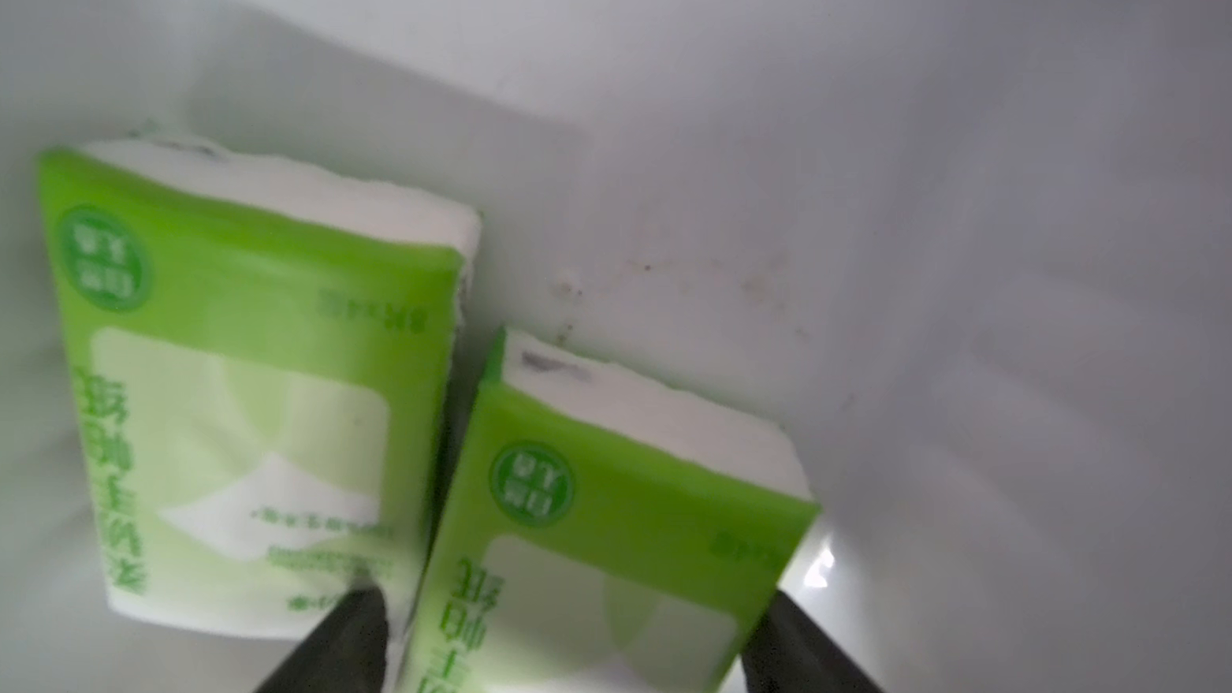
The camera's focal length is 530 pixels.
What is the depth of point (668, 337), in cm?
10.0
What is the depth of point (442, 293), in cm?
7.4
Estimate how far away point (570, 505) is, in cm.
7.9
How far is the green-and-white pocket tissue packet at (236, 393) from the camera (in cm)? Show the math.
Real size ≈ 5.3 cm
Edge pixels: (70, 368), (439, 424)
Apparent size = √((439 - 70)² + (424 - 368)²) = 373 px
Distance from the camera = focal length × real size / apparent size = 530 × 5.3 / 373 = 7.5 cm
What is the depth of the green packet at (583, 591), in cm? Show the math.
Real size ≈ 5.0 cm
Edge pixels: (436, 541), (742, 645)
Apparent size = √((742 - 436)² + (645 - 541)²) = 323 px
Distance from the camera = focal length × real size / apparent size = 530 × 5.0 / 323 = 8.2 cm
